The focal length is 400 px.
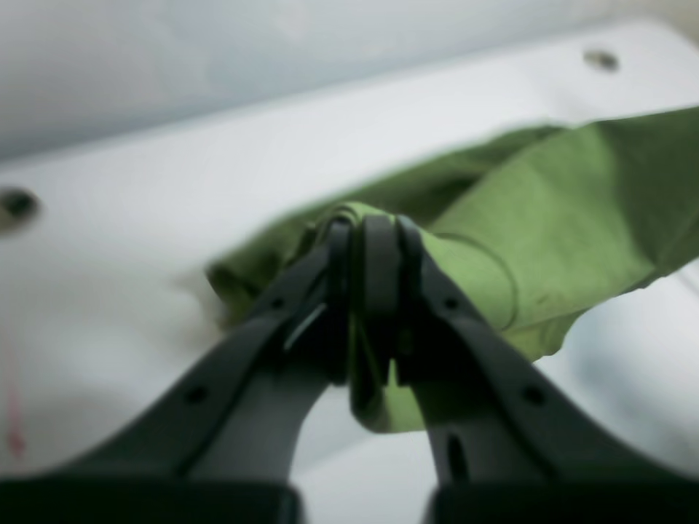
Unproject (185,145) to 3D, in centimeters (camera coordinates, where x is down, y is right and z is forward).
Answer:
(-14.5, -20.4, 50.6)

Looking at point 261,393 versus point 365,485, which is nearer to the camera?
point 261,393

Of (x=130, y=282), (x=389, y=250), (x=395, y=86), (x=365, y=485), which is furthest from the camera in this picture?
(x=395, y=86)

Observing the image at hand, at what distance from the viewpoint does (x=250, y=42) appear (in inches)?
20.09

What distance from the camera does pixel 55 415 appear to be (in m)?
0.35

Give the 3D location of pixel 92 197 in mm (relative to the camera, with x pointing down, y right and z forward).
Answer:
(-73, -292, 466)

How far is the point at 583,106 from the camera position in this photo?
0.56 metres

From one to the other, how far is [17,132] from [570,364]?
0.67 metres

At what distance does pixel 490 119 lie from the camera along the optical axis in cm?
54.3

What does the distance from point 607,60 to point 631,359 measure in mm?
511

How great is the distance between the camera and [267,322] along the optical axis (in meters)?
0.08

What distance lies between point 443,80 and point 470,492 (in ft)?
2.07

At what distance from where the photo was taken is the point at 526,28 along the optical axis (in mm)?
650

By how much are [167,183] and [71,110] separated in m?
0.15

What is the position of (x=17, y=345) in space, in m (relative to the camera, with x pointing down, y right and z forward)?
(0.077, -0.307, 0.378)

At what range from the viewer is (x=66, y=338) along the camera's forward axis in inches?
15.10

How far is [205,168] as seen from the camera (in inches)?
19.26

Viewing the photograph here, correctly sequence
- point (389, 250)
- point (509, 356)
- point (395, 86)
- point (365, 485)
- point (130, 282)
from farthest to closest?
point (395, 86) > point (130, 282) > point (365, 485) > point (389, 250) > point (509, 356)

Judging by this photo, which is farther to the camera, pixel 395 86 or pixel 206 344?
pixel 395 86

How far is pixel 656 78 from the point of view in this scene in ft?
1.99

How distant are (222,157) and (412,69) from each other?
316 mm

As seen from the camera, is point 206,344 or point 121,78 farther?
point 121,78

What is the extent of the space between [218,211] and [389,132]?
9.46 inches
